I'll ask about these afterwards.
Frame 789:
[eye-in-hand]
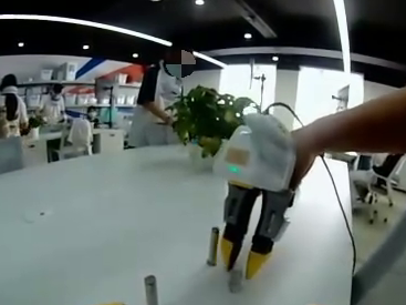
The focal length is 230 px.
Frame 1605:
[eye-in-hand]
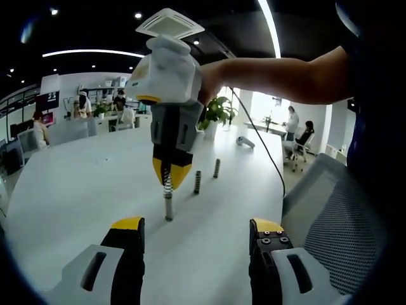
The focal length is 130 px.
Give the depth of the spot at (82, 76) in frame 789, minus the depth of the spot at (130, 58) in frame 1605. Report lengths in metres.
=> 1.3 m
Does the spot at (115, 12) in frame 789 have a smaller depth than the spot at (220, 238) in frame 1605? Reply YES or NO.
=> NO
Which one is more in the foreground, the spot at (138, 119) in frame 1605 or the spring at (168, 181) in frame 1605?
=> The spring at (168, 181) in frame 1605
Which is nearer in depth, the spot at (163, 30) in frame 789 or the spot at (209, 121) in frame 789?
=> The spot at (209, 121) in frame 789
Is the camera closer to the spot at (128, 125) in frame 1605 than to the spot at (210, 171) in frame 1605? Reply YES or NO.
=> NO
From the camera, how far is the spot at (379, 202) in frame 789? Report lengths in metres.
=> About 3.4 m
